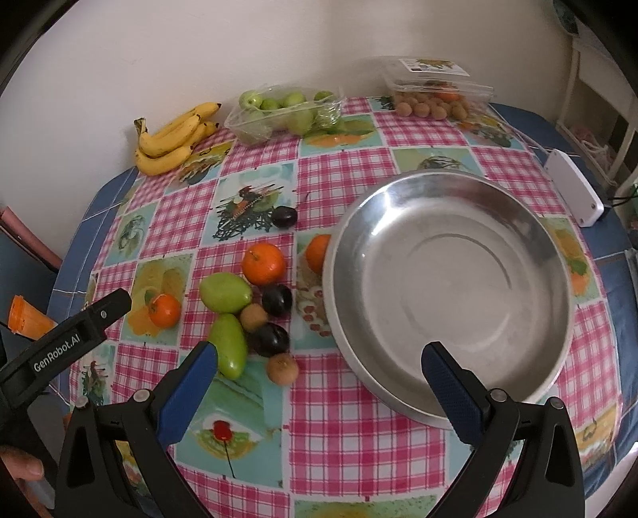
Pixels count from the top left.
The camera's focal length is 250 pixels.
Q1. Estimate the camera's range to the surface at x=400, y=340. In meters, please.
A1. 0.186 m

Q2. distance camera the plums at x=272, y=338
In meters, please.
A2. 0.184 m

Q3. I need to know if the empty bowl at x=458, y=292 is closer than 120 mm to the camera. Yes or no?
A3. No

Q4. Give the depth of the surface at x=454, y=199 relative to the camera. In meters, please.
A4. 0.226 m

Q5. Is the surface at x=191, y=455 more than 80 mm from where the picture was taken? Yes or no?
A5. Yes

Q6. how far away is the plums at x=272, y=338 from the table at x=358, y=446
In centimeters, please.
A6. 11.1 cm

